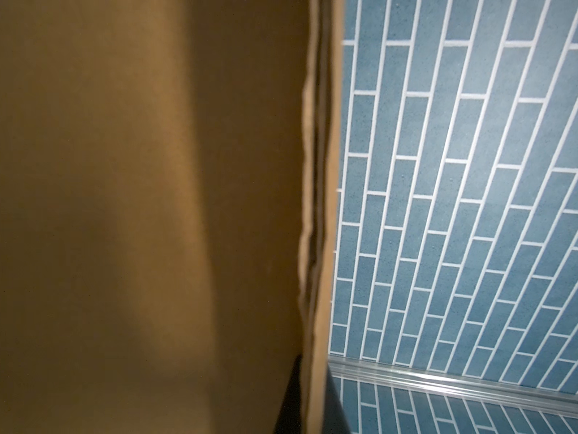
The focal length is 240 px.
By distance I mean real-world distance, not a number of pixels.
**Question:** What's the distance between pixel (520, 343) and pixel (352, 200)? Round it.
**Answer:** About 48cm, straight-line.

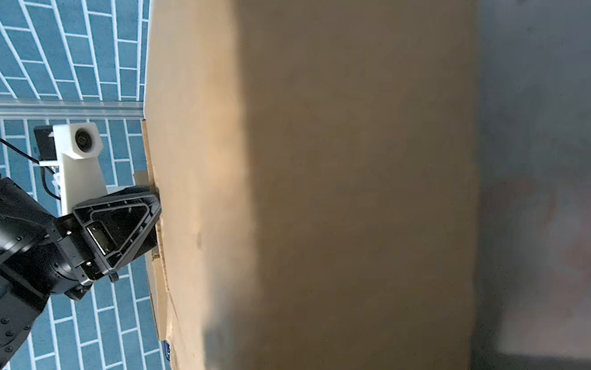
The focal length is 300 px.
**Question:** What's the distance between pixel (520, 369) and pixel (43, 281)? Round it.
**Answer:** About 42cm, straight-line.

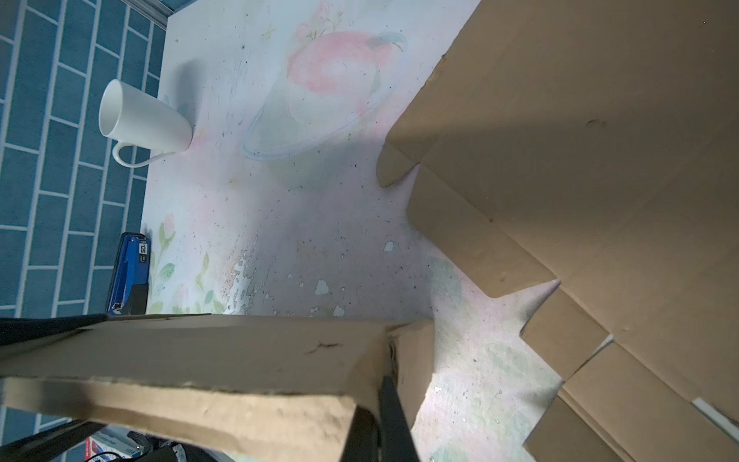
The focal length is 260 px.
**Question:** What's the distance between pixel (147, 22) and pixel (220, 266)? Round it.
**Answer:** About 58cm, straight-line.

